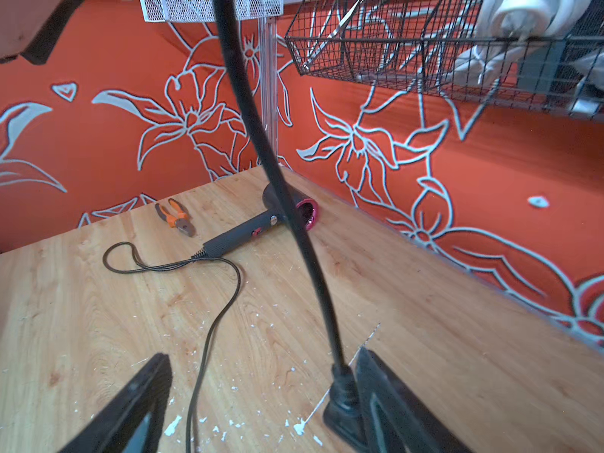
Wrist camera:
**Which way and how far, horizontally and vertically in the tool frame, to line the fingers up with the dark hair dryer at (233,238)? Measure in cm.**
To center the dark hair dryer at (233,238) on the tool axis, the gripper moves 6.3 cm to the left and 15.5 cm down.

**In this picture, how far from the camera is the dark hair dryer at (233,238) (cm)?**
About 48.1 cm from the camera.

